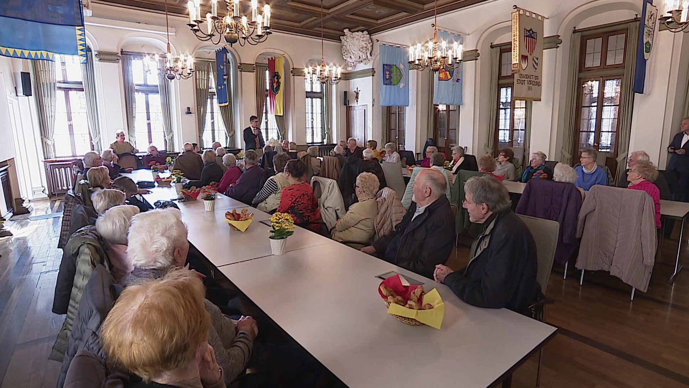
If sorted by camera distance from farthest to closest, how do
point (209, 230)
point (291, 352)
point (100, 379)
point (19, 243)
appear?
point (19, 243) → point (209, 230) → point (291, 352) → point (100, 379)

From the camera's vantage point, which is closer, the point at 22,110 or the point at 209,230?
the point at 209,230

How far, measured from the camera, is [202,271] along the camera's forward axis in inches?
113

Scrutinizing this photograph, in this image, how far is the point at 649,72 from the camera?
6.26 m

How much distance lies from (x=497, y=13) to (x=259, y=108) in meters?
6.59

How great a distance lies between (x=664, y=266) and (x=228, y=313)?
463cm

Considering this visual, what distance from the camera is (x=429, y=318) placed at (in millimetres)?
1553

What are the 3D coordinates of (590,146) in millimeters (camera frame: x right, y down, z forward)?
(4960, -968, 7595)

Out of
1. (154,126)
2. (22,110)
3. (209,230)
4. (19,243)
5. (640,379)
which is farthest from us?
(154,126)

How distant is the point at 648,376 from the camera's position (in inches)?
93.1

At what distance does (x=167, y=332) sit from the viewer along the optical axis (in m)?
0.93

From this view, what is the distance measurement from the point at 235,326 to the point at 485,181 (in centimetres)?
147

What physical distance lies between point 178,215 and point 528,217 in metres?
2.09

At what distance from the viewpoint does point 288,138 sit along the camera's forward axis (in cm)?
1172

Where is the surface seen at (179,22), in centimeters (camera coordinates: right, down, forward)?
(-408, -425, 935)

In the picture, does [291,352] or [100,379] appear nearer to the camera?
[100,379]

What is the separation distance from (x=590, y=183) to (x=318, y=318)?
4532 millimetres

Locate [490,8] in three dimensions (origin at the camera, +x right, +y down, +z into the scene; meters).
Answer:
(3.27, -4.15, 8.39)

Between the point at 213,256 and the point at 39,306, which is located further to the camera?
the point at 39,306

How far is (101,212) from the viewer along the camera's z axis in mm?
2717

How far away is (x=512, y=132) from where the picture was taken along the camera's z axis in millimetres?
8658

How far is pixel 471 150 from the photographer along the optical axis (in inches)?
362

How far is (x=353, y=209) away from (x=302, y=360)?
1.60m
